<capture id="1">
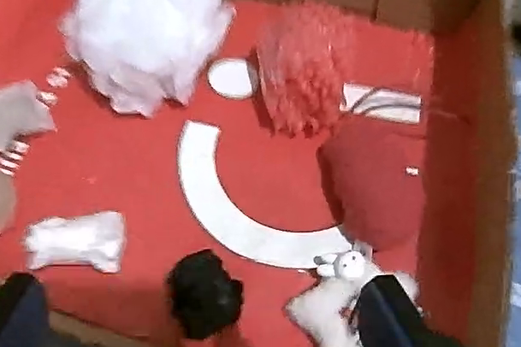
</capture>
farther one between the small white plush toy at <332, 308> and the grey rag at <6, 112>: the grey rag
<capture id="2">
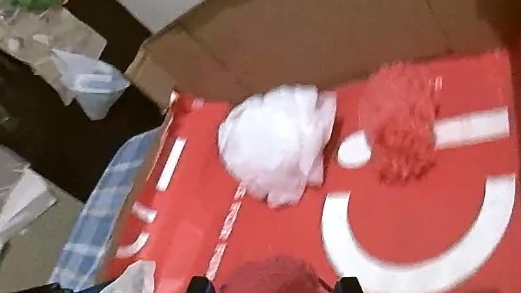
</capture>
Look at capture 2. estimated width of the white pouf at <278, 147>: 8.3 centimeters
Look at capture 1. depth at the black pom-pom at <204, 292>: 22.5 centimeters
